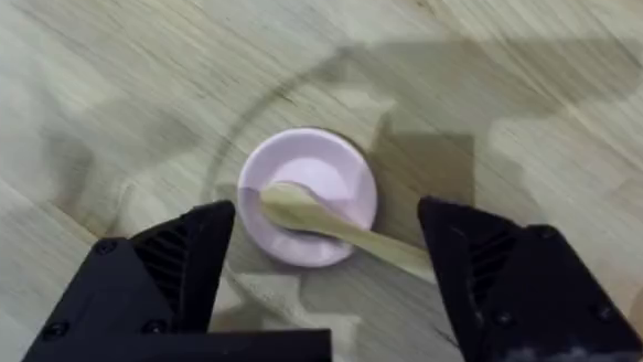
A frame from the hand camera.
distance from camera to the pink plate seen at (341, 172) (metres)? Number only.

0.225

Tell me if the point at (57, 180) is farther away than the point at (540, 308). Reply YES or NO.

YES

How far does the wooden spoon seen at (296, 209) lie from the point of view of this shot (metres)? Number only.

0.227

What's the range from the camera to the point at (392, 62) (metres)? Number only.

0.216

Camera-to-point at (532, 219) range (metres)? Number only.

0.220

